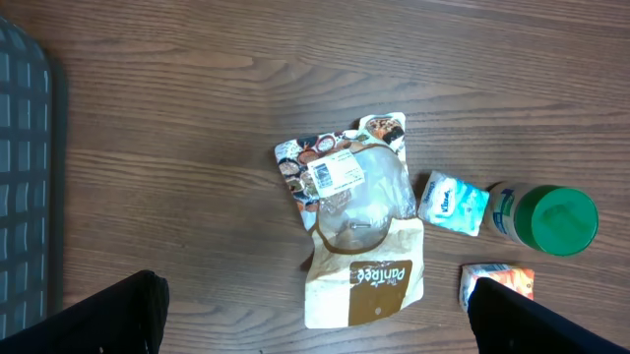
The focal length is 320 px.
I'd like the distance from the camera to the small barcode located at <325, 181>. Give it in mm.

315

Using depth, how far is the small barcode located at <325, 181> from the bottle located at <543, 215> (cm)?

20.5

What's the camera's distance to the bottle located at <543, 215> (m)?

0.293

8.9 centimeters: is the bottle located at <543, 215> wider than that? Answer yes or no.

no

